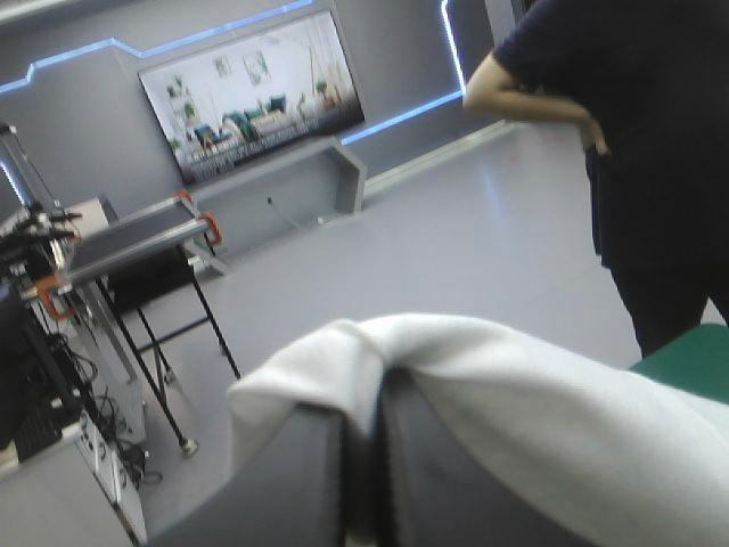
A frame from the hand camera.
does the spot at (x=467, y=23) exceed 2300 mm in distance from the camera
Yes.
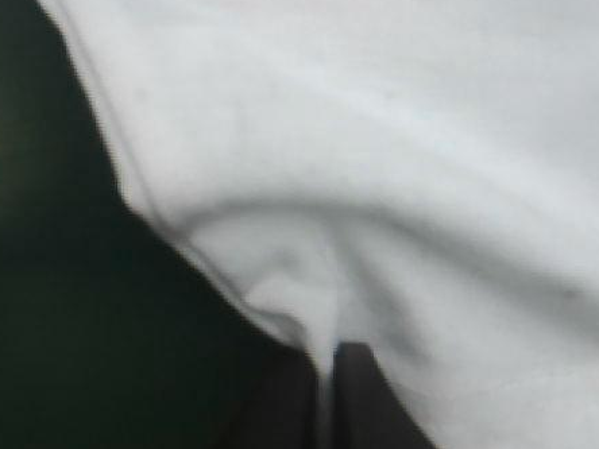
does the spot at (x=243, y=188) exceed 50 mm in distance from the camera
Yes.
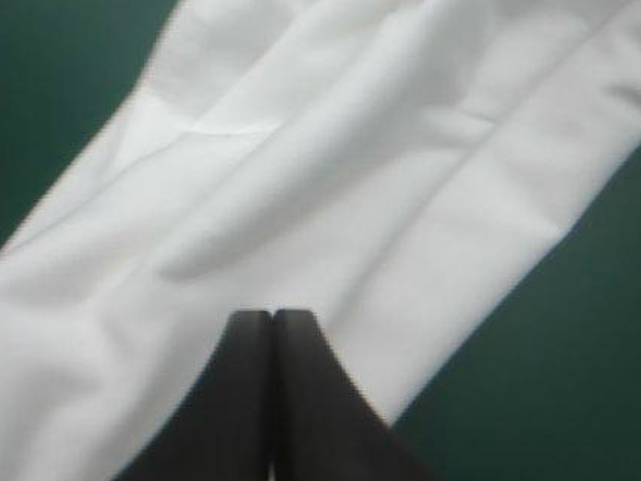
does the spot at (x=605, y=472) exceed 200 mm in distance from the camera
Yes.
